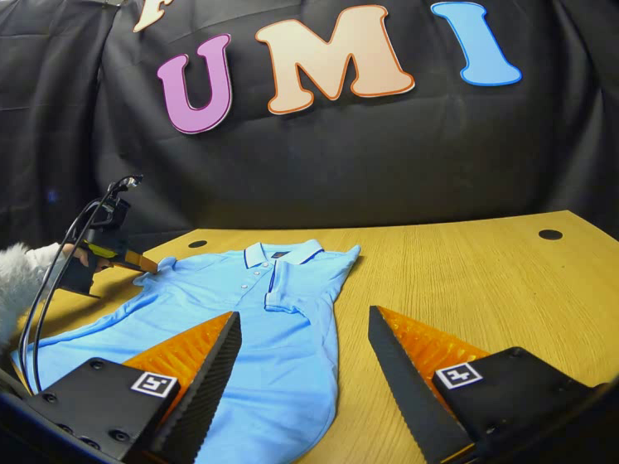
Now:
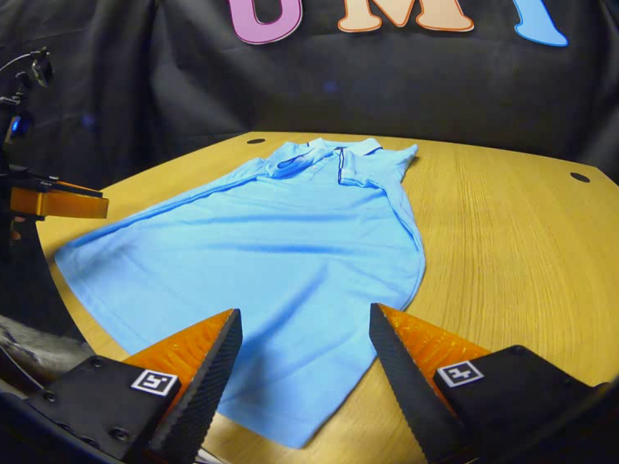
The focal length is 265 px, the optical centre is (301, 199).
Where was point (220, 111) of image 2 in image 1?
[165, 207]
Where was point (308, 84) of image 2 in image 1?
[244, 176]
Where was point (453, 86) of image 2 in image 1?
[399, 162]
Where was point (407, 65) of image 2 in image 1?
[345, 145]
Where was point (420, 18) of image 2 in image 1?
[355, 85]
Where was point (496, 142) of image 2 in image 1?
[456, 213]
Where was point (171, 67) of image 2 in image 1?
[113, 156]
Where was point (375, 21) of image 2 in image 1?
[307, 97]
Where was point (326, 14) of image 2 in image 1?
[256, 93]
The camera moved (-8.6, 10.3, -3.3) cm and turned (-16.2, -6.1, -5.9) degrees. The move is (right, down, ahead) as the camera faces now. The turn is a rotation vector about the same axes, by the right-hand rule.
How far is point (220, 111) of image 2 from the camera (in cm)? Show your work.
In image 1: (165, 207)
Lens distortion: too large to triangulate
Estimated depth ~ 87.8 cm
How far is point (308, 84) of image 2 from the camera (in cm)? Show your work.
In image 1: (244, 176)
Lens distortion: too large to triangulate
Estimated depth ~ 72.3 cm
